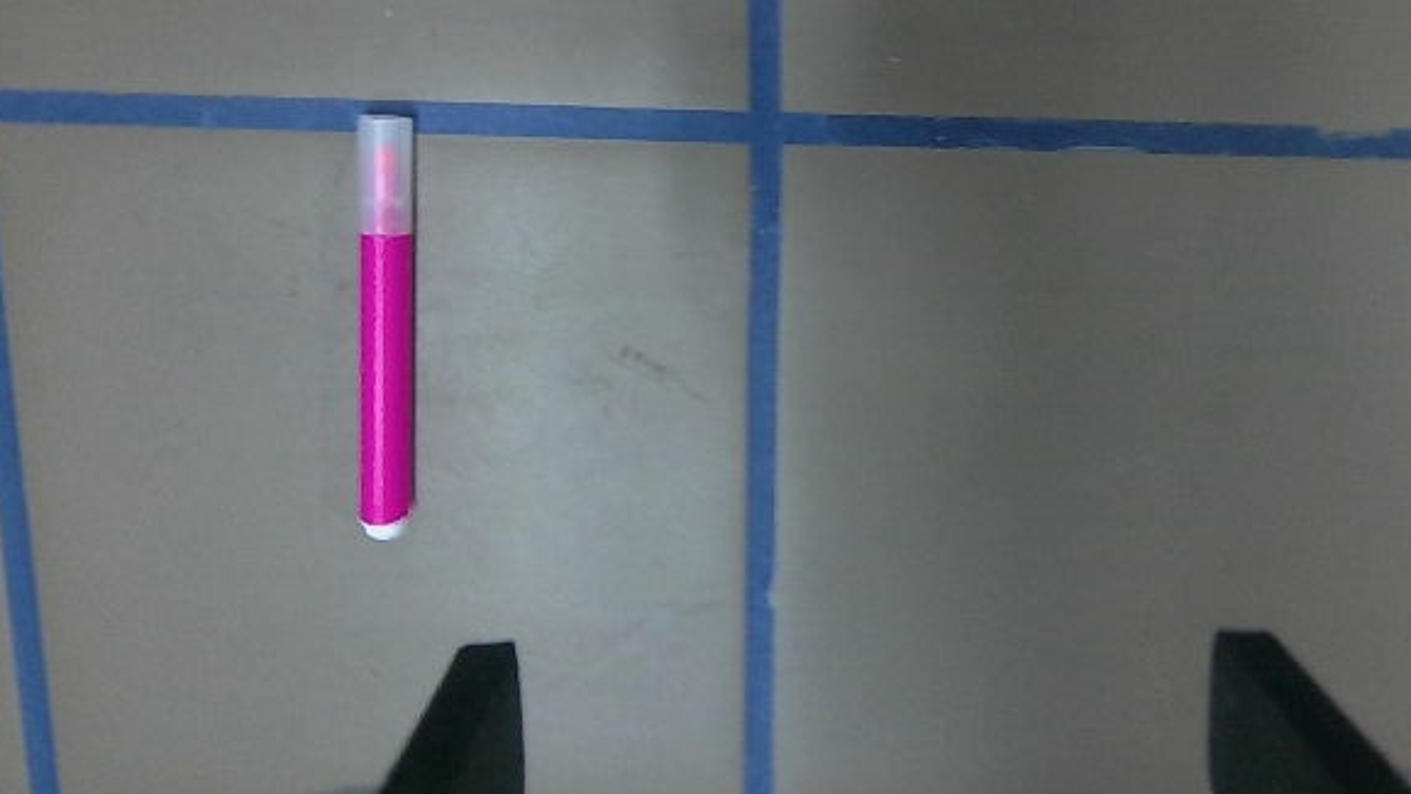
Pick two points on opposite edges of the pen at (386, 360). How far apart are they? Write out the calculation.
Actual size ≈ 13.6 cm
Endpoints: (385, 115), (387, 538)
Apparent size = √((387 − 385)² + (538 − 115)²) = 423 px
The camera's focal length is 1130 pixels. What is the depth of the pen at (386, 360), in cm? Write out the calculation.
Distance from the camera = focal length × actual size ÷ apparent size = 1130 × 13.6 ÷ 423 = 36.3 cm
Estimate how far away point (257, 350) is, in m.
0.360
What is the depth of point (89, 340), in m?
0.358
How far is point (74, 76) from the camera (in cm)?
34.3
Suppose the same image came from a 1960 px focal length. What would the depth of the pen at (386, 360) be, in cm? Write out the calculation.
Distance from the camera = focal length × actual size ÷ apparent size = 1960 × 13.6 ÷ 423 = 63.0 cm
